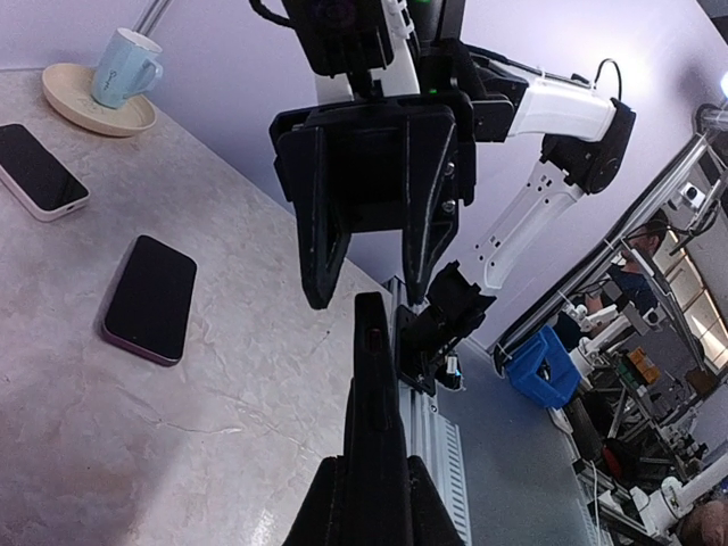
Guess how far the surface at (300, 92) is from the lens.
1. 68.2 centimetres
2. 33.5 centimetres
1. 68.2 centimetres
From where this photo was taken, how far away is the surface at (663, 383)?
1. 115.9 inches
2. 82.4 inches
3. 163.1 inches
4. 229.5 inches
1. 115.9 inches
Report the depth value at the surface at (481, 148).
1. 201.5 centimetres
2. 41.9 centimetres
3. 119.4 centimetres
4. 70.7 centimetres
4. 70.7 centimetres
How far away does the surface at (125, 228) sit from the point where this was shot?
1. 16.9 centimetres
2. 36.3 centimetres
2. 36.3 centimetres
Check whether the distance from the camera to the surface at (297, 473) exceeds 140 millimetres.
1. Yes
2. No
1. Yes
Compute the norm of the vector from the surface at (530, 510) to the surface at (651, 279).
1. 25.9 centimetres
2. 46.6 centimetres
2. 46.6 centimetres
